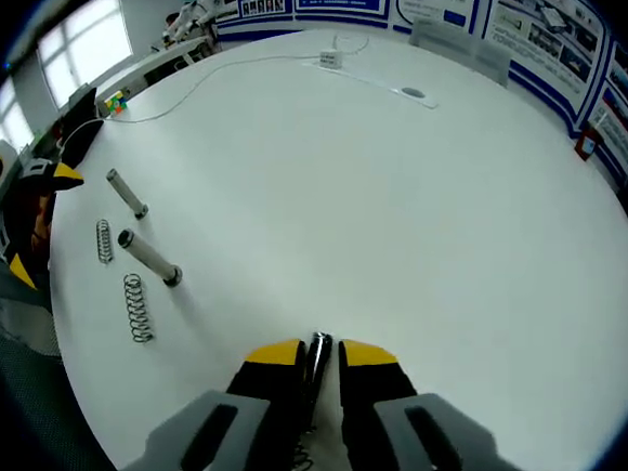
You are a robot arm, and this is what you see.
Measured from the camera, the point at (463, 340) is 114 millimeters away.
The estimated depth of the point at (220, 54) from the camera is 522 millimeters.
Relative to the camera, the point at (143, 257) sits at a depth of 108 millimeters.
